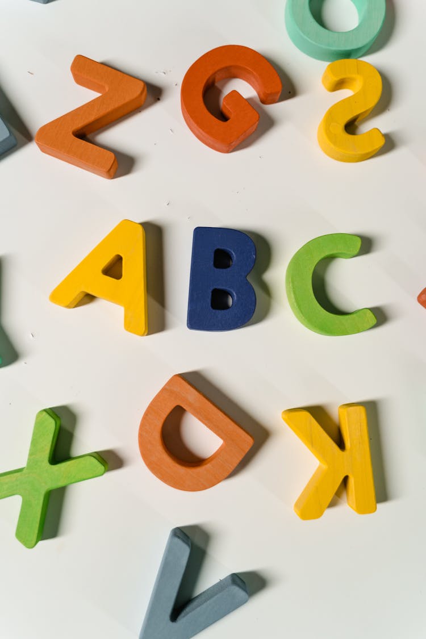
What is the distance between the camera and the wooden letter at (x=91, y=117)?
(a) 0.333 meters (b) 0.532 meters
a
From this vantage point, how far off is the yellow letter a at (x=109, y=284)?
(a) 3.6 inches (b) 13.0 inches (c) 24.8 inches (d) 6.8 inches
b
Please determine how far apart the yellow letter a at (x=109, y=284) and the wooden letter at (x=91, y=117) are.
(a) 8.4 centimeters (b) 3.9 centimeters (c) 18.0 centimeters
a
